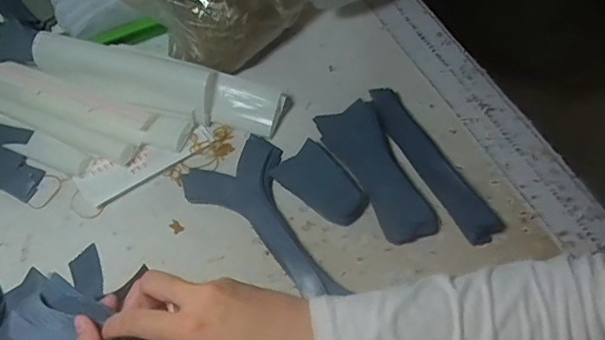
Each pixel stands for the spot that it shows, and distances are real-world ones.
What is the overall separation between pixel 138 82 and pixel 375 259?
0.321 metres

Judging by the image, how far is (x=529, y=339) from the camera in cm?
33.2

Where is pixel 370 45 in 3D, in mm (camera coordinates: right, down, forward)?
(86, -158, 649)

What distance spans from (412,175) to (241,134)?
0.197 m

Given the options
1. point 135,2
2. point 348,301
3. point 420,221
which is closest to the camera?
point 348,301

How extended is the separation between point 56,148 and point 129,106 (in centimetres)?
9.0

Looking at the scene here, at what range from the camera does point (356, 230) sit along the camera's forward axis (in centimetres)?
53.1

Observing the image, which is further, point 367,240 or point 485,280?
point 367,240

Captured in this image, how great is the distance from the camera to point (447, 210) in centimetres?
54.0

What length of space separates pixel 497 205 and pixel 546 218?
5.0 centimetres

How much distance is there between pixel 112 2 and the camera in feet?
1.906

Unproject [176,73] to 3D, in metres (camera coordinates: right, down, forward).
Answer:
(-0.139, -0.107, 0.569)

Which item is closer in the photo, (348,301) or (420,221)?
(348,301)

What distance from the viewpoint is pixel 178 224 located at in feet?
1.744

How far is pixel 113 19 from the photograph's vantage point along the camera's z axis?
1.967 ft

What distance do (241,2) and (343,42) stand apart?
5.93 inches

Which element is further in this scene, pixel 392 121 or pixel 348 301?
pixel 392 121

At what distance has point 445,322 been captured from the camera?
33.0 cm

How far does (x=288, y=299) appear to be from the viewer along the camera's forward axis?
34.5 cm

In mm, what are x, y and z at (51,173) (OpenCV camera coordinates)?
(-272, 4, 557)

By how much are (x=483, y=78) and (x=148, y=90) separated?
39.1 centimetres

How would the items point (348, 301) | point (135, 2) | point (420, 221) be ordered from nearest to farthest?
point (348, 301) < point (420, 221) < point (135, 2)

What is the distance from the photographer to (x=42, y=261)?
1.683 ft
